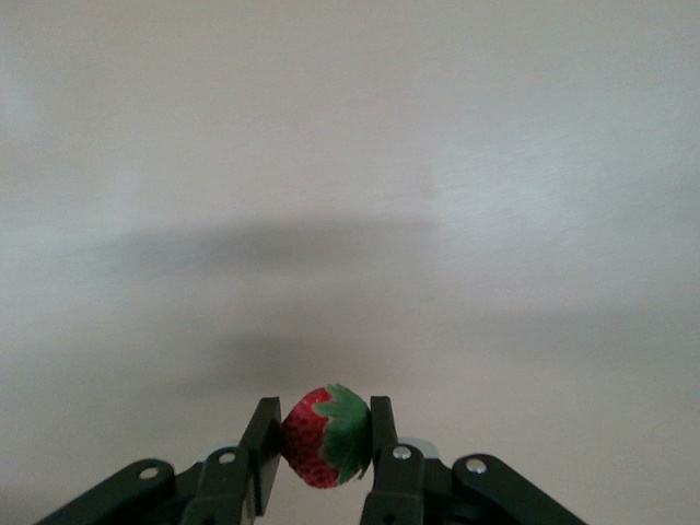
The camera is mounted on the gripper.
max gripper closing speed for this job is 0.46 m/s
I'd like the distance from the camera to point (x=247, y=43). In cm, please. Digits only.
27.1

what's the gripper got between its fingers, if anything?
a strawberry

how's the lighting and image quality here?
the light is dim and soft, with faint shadows and glare on the pale background and a slightly grainy look.

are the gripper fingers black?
yes, they're black

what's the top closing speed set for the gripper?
0.46 m/s

